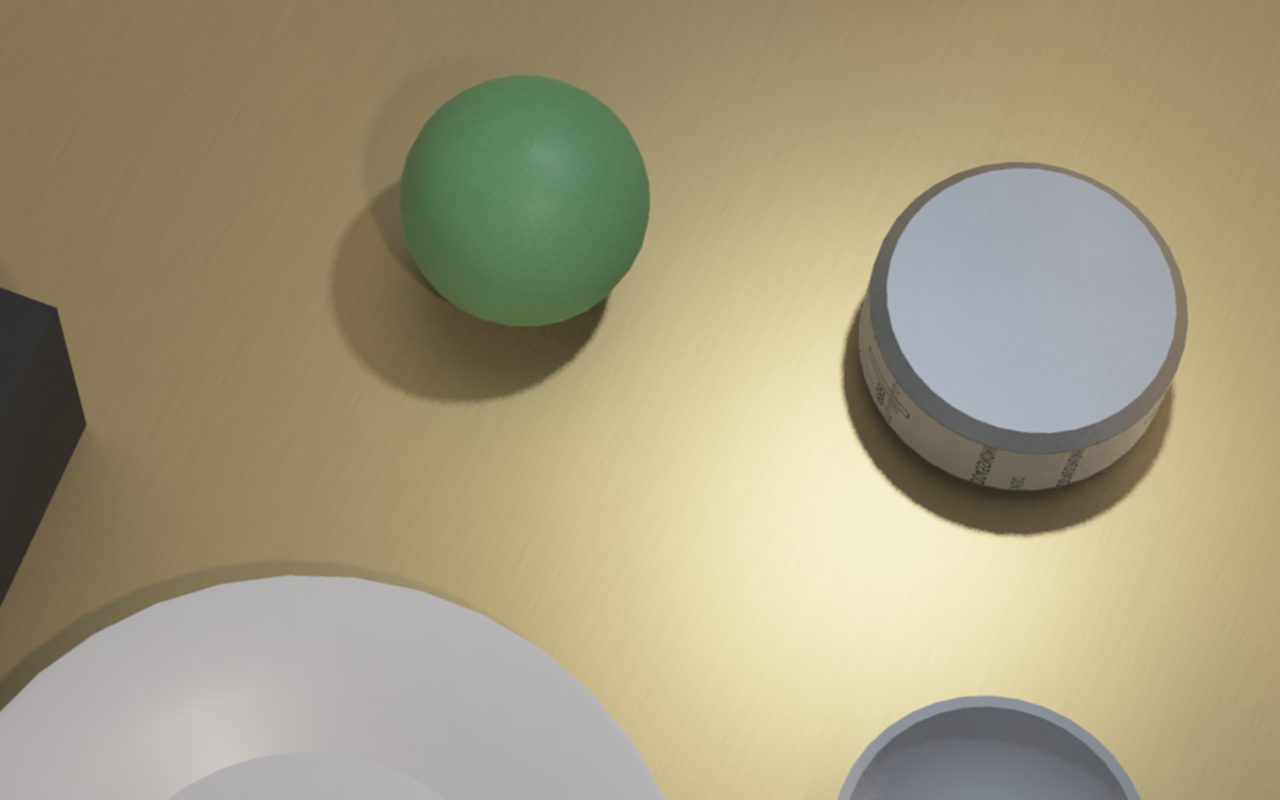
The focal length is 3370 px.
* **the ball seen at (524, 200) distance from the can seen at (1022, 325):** 136 mm
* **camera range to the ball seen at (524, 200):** 863 mm
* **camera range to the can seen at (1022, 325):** 888 mm
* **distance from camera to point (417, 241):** 882 mm
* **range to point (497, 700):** 862 mm
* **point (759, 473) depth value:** 906 mm
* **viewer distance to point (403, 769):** 864 mm
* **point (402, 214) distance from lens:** 888 mm
